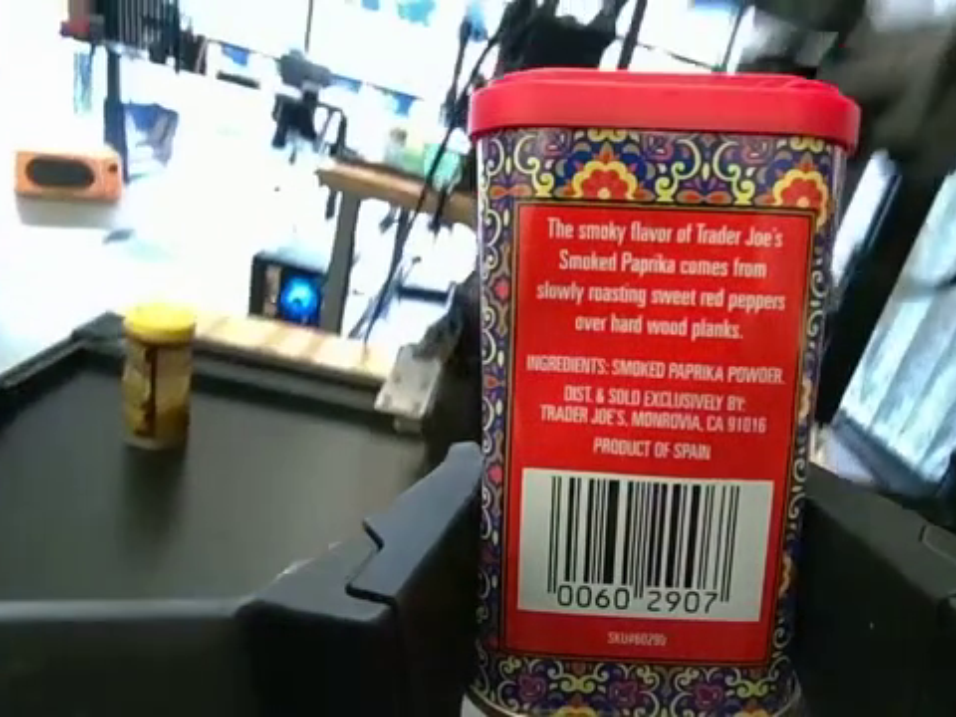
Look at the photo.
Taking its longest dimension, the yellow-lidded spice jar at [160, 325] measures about 12.0 centimeters.
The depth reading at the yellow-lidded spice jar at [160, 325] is 50.0 centimeters.
